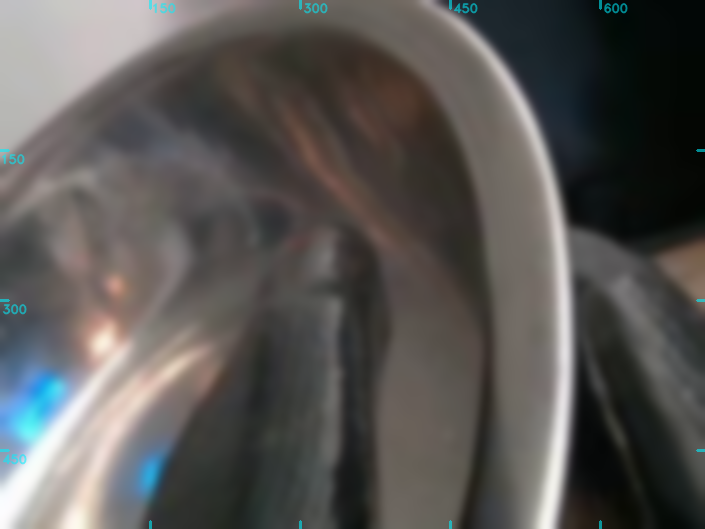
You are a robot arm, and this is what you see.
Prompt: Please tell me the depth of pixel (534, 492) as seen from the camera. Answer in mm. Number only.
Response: 68

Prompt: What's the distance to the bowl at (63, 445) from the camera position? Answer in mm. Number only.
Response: 189

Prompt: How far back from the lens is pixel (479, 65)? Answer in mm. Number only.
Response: 106

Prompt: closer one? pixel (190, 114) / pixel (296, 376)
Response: pixel (296, 376)

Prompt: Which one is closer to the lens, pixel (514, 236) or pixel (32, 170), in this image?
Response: pixel (514, 236)

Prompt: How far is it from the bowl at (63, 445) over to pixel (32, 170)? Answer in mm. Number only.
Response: 57

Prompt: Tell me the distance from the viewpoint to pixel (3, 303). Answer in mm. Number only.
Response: 190

